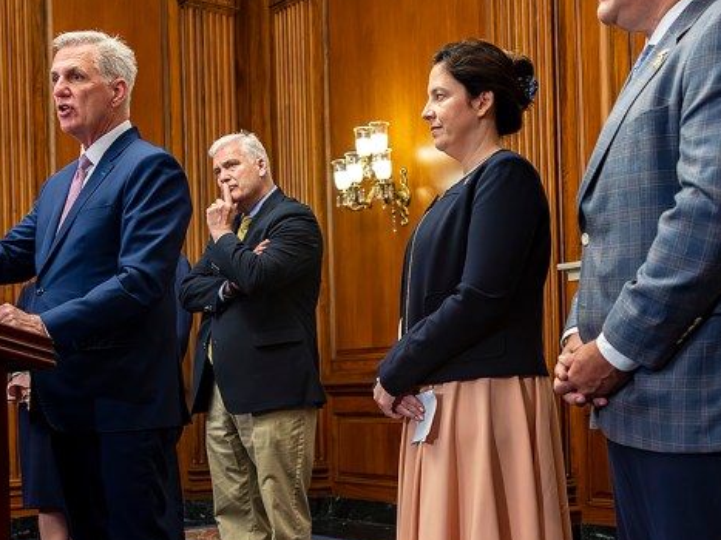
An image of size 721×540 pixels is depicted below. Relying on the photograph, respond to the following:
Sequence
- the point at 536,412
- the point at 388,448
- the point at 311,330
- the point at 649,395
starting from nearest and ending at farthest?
1. the point at 649,395
2. the point at 536,412
3. the point at 311,330
4. the point at 388,448

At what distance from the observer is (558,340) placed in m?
5.62

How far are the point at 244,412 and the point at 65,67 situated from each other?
1.27 meters

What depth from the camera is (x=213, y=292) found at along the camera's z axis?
341cm

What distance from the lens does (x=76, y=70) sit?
2437 mm

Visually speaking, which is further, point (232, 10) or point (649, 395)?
point (232, 10)

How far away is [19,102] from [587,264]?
5.32 m

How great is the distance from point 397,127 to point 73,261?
4.35 metres

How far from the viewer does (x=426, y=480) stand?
2.20 meters

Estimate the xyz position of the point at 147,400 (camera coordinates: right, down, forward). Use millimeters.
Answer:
(-426, 261, 2279)

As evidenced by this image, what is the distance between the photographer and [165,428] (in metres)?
2.31

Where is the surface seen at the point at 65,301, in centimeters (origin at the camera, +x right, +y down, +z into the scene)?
(-61, 7, 233)

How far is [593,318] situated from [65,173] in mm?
1418

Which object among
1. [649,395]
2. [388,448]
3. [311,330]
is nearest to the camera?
[649,395]

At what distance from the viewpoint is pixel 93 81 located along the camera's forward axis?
2444 millimetres

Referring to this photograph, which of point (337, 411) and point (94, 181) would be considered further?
point (337, 411)

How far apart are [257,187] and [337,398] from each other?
3630 mm

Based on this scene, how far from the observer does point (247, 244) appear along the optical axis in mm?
3376

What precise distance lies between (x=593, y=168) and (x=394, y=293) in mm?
4872

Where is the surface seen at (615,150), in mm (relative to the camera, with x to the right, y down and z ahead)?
(361, -170, 1648)

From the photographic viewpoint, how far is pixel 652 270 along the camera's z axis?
150cm

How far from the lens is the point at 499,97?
239cm

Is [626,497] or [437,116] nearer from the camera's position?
[626,497]
